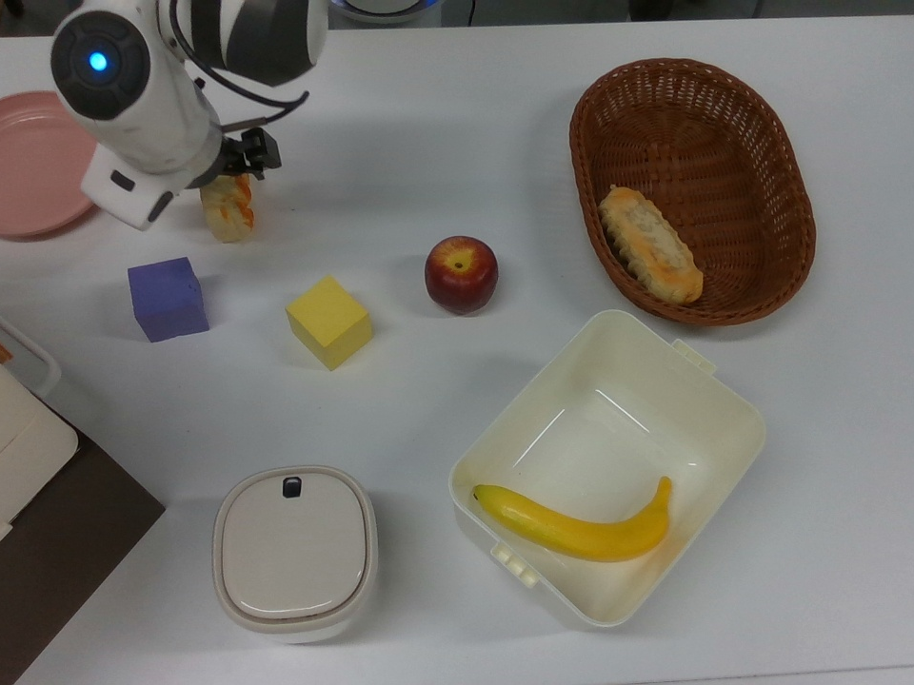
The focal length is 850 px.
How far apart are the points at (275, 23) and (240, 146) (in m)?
0.227
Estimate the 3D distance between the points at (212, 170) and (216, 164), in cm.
0.7
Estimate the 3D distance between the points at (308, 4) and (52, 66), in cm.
18.3
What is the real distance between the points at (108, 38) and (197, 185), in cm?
22.9
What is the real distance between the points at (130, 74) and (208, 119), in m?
0.131
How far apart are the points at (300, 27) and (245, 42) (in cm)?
4.2
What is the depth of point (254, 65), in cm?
63.9
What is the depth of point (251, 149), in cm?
82.4
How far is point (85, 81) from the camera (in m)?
0.575
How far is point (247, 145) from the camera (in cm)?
82.3
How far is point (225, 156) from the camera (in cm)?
79.7
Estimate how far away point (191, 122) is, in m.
0.658
